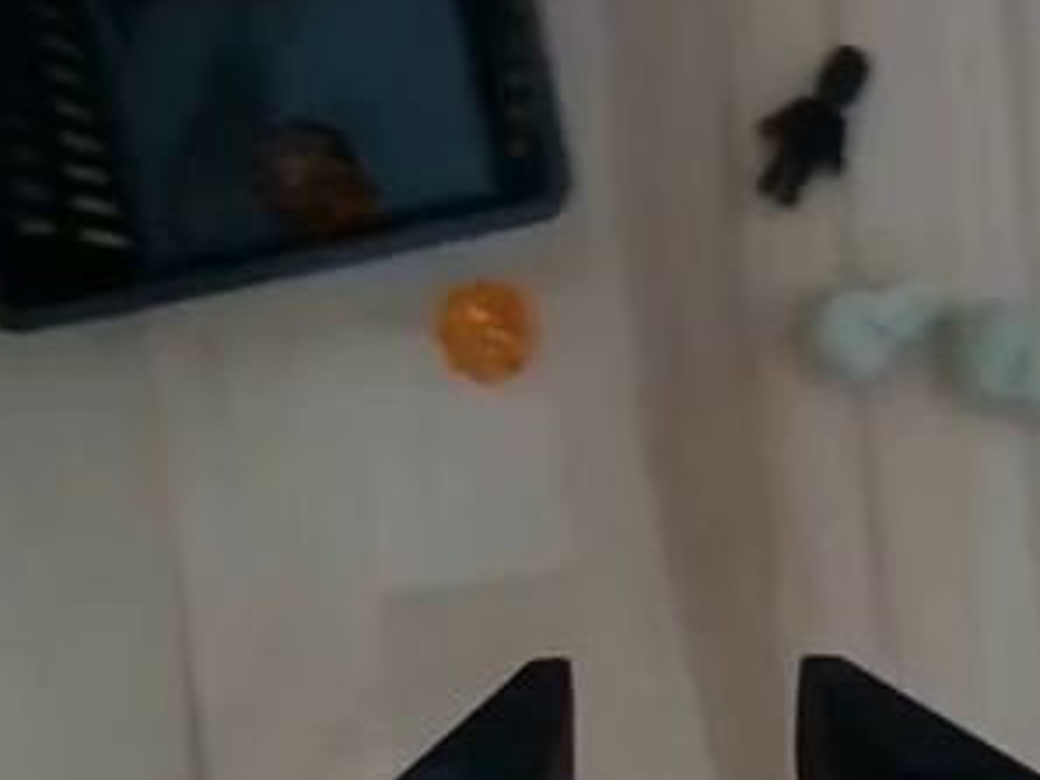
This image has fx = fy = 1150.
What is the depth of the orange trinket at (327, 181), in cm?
25.2
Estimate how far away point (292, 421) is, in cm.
26.4
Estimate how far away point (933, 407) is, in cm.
26.1
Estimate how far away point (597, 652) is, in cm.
26.9
